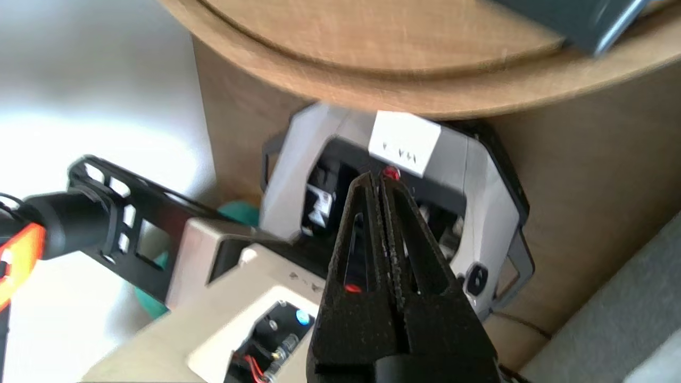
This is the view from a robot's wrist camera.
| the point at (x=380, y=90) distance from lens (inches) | 6.9 |
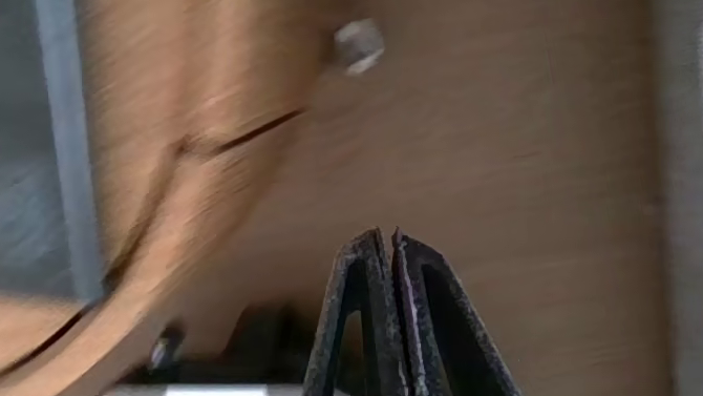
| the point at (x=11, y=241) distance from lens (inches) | 9.7 |
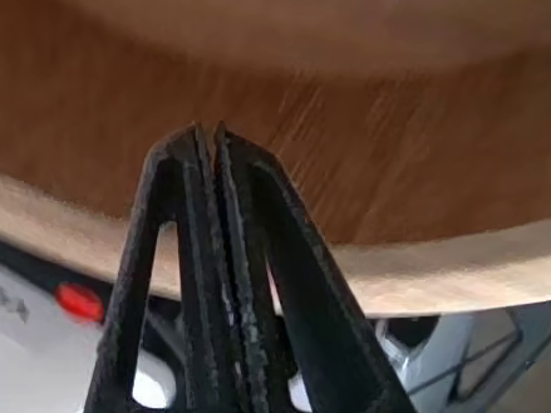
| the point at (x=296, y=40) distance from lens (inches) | 10.8 |
